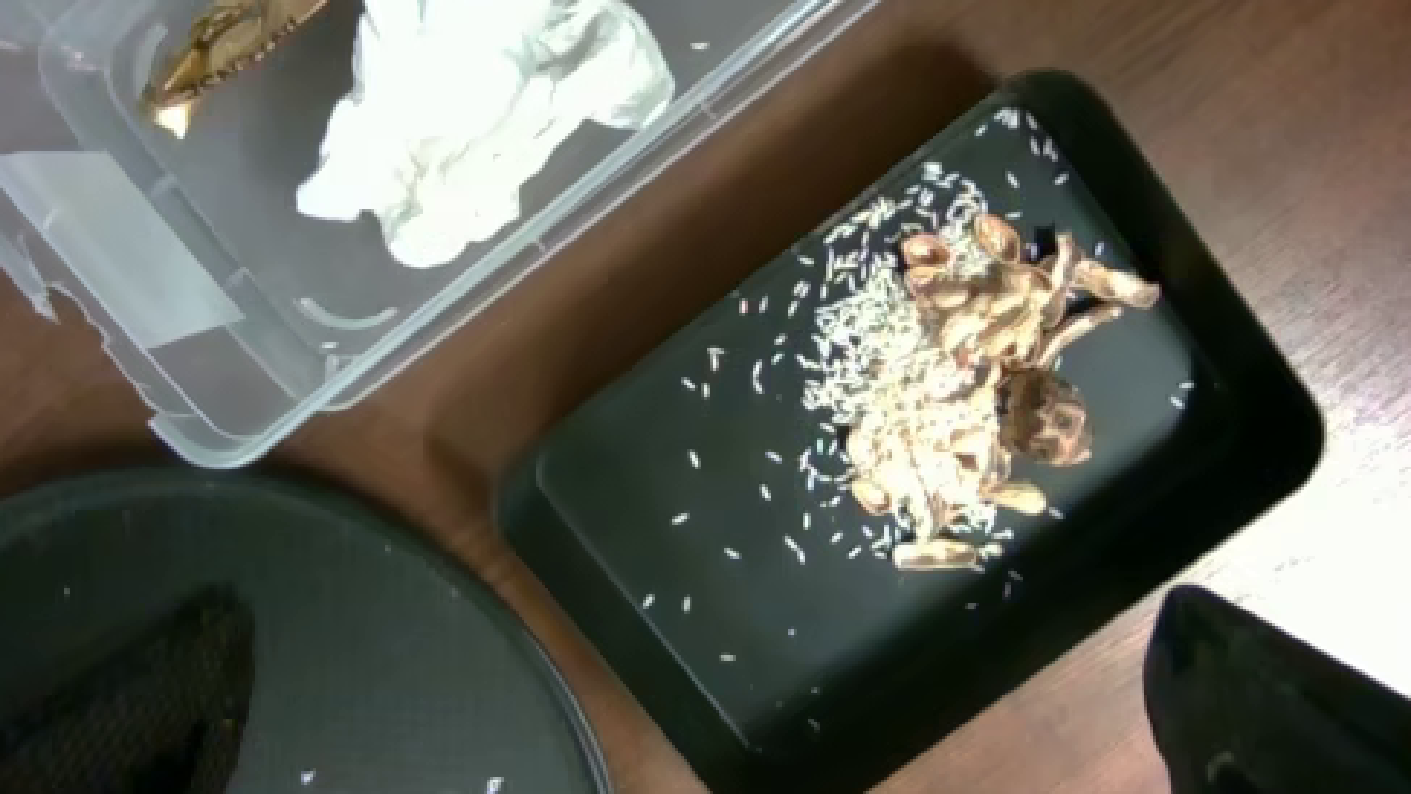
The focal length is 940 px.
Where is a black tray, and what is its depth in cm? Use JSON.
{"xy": [879, 653], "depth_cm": 39.0}
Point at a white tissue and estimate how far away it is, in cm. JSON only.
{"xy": [499, 59], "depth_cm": 33.2}
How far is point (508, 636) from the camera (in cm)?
39.2
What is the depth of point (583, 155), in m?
0.38
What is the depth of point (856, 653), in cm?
39.1
